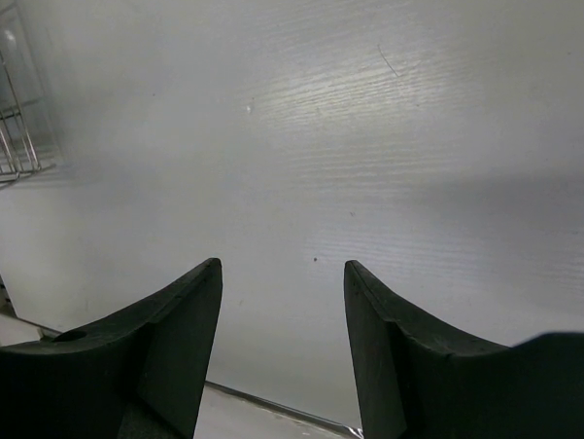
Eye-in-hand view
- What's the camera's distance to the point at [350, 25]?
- 0.225 meters
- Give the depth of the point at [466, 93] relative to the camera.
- 0.204 meters
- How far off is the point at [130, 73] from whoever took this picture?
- 0.336 meters
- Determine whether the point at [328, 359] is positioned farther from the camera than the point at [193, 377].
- yes
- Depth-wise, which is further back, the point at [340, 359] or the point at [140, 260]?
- the point at [140, 260]
